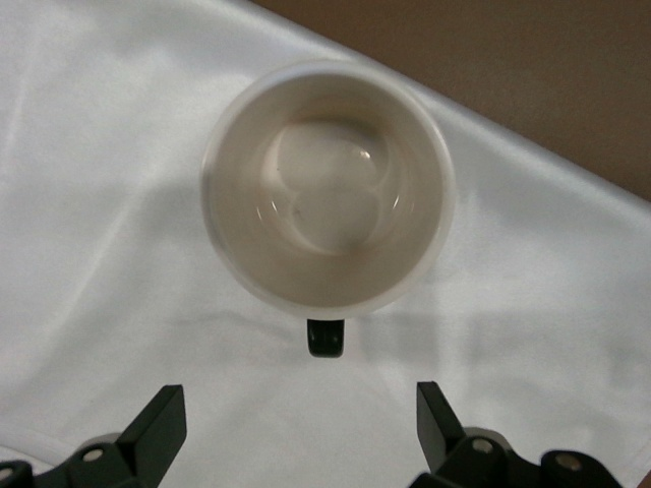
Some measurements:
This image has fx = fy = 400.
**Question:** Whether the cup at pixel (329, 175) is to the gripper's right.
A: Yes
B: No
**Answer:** A

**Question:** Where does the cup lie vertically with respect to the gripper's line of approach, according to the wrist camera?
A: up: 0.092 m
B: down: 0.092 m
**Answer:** A

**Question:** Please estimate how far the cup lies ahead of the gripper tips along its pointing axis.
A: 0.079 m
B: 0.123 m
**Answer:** A

